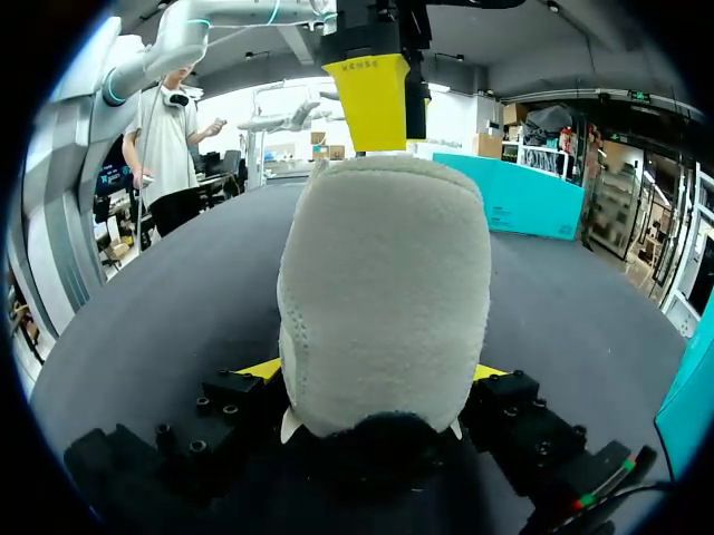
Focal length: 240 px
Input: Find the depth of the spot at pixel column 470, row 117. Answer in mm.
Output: 3825 mm
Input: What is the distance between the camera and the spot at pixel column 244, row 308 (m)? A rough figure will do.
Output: 0.18 m
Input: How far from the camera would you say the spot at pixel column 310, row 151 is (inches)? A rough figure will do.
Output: 152 in
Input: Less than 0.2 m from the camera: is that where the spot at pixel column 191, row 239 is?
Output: no
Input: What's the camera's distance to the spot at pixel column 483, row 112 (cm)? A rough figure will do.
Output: 367 cm
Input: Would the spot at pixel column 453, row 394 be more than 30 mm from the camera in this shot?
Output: yes
